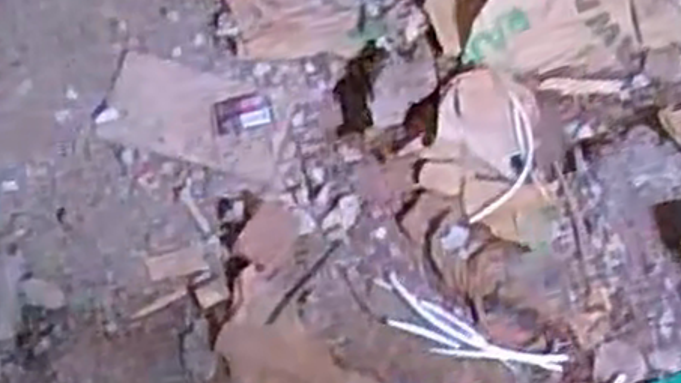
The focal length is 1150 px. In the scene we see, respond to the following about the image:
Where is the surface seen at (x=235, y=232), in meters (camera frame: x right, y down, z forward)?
(-0.139, 0.054, 1.518)

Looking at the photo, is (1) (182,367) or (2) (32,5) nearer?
(1) (182,367)

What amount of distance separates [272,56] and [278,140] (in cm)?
12.7

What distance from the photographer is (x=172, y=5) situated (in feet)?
5.455

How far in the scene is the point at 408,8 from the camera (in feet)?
5.294

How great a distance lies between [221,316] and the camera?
1.449m

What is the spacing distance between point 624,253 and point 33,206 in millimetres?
770

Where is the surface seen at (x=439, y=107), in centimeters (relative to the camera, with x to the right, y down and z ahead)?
(13.3, -11.3, 155.7)

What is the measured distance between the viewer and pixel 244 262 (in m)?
1.495

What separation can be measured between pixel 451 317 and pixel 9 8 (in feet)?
2.504

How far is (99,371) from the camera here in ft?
4.626

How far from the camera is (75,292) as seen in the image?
146.1 cm

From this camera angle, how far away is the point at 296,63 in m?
1.616

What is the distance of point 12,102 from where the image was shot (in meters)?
1.569

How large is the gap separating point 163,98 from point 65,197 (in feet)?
0.641

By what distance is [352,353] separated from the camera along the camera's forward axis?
4.749 ft

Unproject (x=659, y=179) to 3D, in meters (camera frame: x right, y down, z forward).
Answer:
(0.420, -0.016, 1.517)

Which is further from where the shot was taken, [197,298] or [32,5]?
[32,5]

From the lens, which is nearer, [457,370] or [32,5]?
[457,370]

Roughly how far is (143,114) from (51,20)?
0.669ft

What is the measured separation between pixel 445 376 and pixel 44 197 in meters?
0.575
